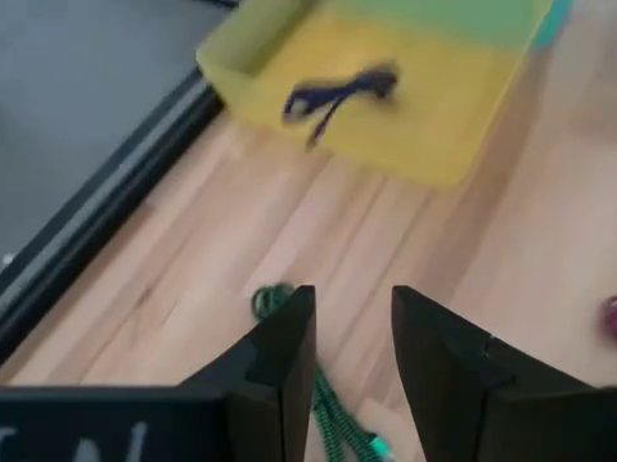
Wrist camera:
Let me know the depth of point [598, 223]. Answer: About 29.6cm from the camera.
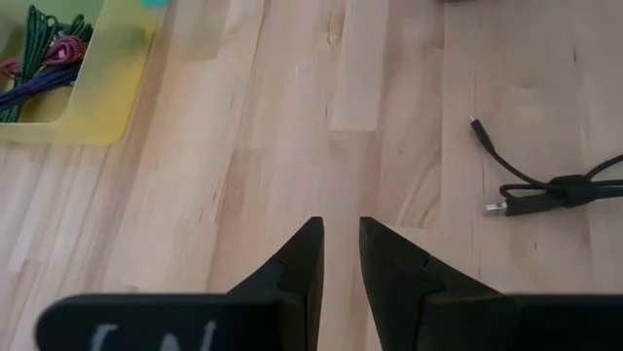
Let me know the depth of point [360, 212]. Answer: About 25.1cm from the camera.
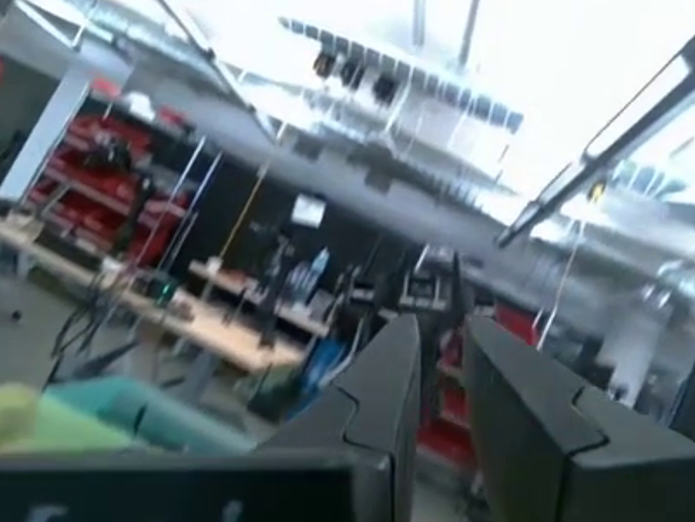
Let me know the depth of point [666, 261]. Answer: About 427.7cm from the camera.
